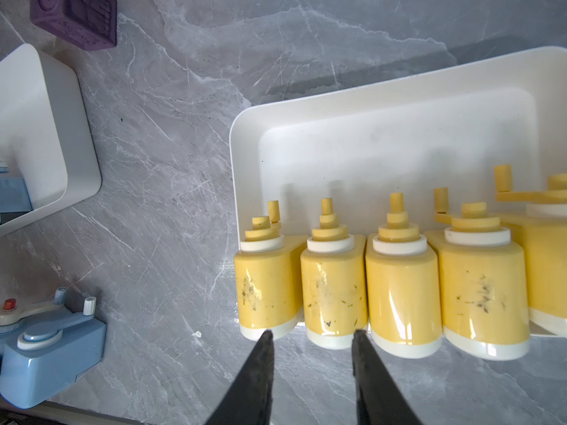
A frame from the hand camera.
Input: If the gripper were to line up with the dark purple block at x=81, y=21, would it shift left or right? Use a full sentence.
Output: To grasp the dark purple block at x=81, y=21, the jaws have to slide left.
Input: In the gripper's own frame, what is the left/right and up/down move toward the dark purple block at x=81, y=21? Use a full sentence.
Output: The in-plane displacement from the gripper axis to the dark purple block at x=81, y=21 amounts to 272 mm left and 145 mm up.
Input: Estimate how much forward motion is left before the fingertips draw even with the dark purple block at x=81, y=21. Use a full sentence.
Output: The fingertips would draw even with the dark purple block at x=81, y=21 after a forward move of 271 mm.
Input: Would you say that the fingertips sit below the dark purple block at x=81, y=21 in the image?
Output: Yes.
